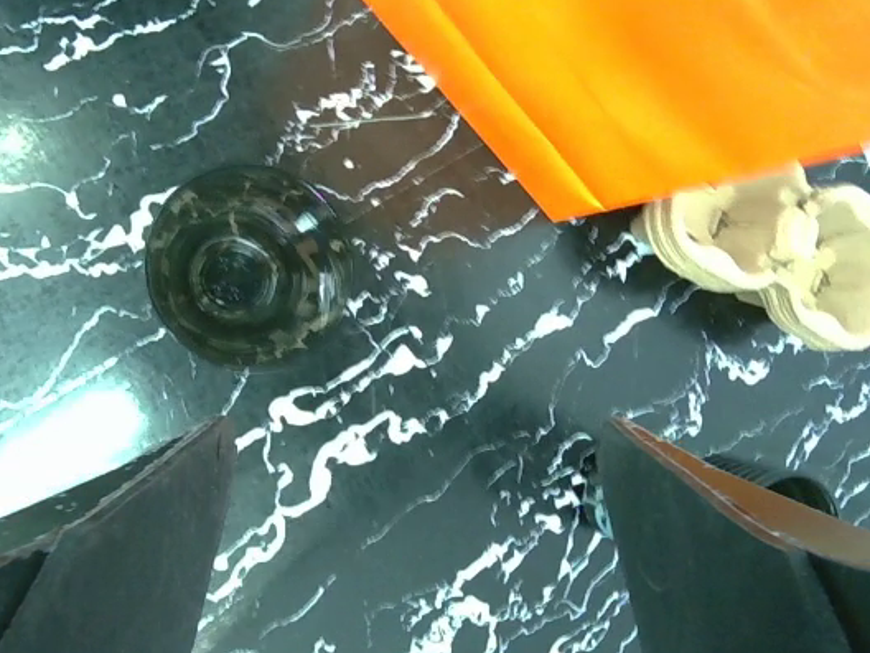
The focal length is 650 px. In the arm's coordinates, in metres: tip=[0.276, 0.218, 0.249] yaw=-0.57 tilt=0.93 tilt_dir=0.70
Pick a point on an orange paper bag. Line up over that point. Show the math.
Orange paper bag: pixel (630, 73)
Going straight down, the gripper lands at: (265, 382)
Offset right in the image ≈ 0.139 m
Offset up in the image ≈ 0.140 m
Image right, in the arm's axes = (cos(yaw), sin(yaw)) = (cos(-0.57), sin(-0.57)) = (0.842, -0.540)
Image up, in the arm's axes = (-sin(yaw), cos(yaw)) = (0.540, 0.842)
Move = offset right * image right + offset up * image up = 0.139 * (0.842, -0.540) + 0.140 * (0.540, 0.842) = (0.193, 0.043) m
Goal = tip + move = (0.276, 0.218) + (0.193, 0.043) = (0.469, 0.261) m
Length of the move = sqrt(0.193^2 + 0.043^2) = 0.198 m
Lined up before the move (within 0.02 m)? 0.198 >= 0.02, so no
